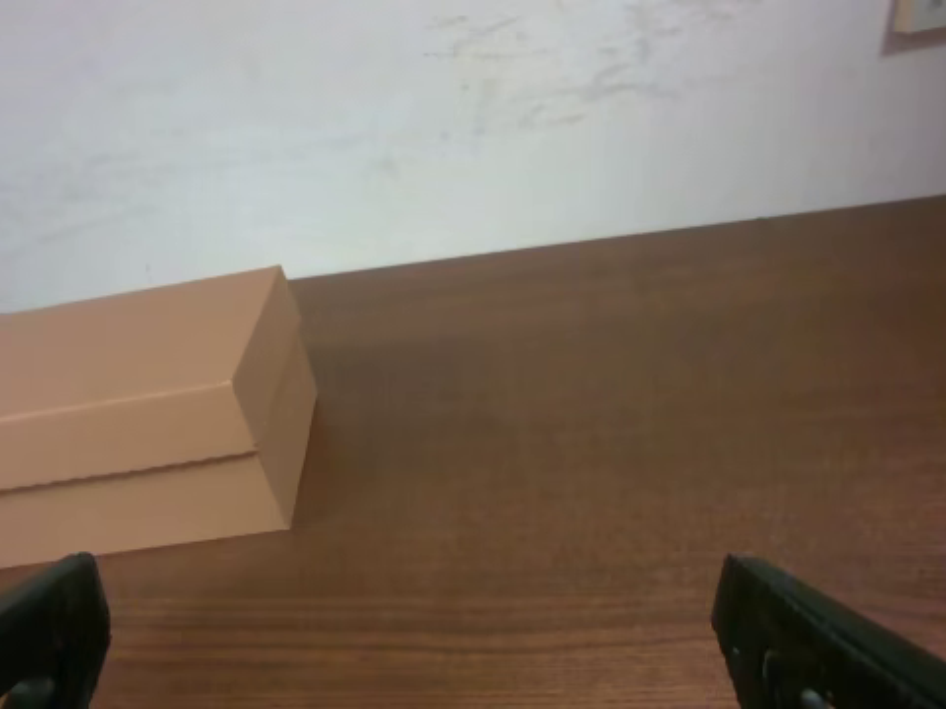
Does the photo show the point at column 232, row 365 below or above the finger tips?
Above
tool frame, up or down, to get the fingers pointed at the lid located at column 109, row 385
Down
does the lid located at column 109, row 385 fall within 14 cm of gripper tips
No
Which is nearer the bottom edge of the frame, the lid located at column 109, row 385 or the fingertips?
The fingertips
